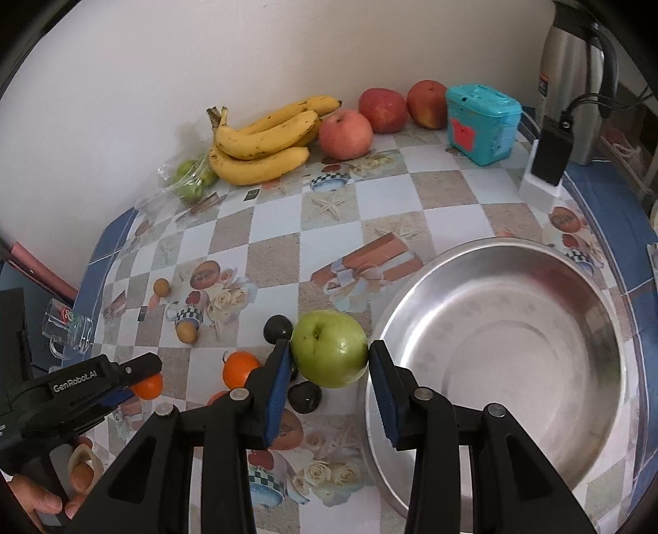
What distance is point 125,333 from the camera at?
A: 16.5 centimeters B: 29.5 centimeters
Answer:
B: 29.5 centimeters
For my depth test, please say which of point 213,171 and point 466,429 is the farther object.
A: point 213,171 B: point 466,429
Answer:
A: point 213,171
which is deeper point 302,420 or point 358,242
A: point 302,420 B: point 358,242
Answer:
B: point 358,242
Point 357,145 — depth?
A: 56.2 centimeters B: 13.8 centimeters C: 27.8 centimeters D: 113.6 centimeters
Answer:
C: 27.8 centimeters
How distant is point 192,342 from point 466,429?
A: 6.5 centimeters B: 13.1 centimeters C: 52.9 centimeters D: 26.4 centimeters
Answer:
D: 26.4 centimeters
Measure how far point 358,242 and point 357,145 are from each other.
A: 20.0 centimeters B: 29.4 centimeters C: 13.6 centimeters
Answer:
C: 13.6 centimeters
Straight-line distance, point 302,420 to point 125,333?
A: 13.7 centimeters B: 31.8 centimeters C: 20.9 centimeters D: 9.0 centimeters
Answer:
B: 31.8 centimeters
Camera distance of point 192,342?
A: 24.2 centimeters B: 45.8 centimeters
Answer:
A: 24.2 centimeters
